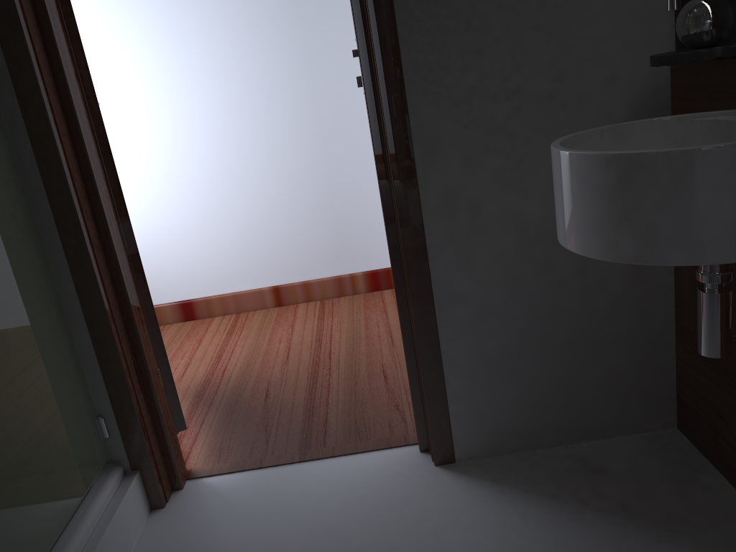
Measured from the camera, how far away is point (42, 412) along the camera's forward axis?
1.40 m

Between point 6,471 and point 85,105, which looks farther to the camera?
point 85,105

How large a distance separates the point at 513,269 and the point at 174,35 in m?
2.09

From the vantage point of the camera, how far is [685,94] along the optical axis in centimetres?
141

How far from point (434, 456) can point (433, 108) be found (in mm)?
915

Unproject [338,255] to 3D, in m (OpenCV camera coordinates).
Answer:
(-0.15, -0.10, 3.20)

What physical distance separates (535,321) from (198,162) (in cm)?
199

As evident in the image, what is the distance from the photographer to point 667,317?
1633 millimetres

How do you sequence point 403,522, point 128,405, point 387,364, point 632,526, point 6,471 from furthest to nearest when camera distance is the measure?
1. point 387,364
2. point 128,405
3. point 403,522
4. point 632,526
5. point 6,471

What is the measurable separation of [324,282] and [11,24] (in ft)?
6.54

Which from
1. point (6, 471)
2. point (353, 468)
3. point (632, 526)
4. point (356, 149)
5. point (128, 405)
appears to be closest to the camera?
point (6, 471)

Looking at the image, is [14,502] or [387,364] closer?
[14,502]

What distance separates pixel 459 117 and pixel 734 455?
99cm

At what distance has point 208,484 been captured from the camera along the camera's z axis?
182 centimetres

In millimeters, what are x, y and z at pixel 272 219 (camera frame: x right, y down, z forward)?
(-468, -278, 3135)

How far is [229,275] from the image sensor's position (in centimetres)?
321

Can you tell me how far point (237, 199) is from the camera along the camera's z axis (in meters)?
3.10

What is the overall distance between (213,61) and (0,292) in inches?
74.5

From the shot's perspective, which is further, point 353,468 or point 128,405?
point 353,468

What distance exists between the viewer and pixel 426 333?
1.62 meters

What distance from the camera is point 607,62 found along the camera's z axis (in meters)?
1.45

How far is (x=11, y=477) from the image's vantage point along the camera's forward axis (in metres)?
1.26

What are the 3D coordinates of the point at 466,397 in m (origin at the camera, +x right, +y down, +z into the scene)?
(0.26, 0.32, 1.68)
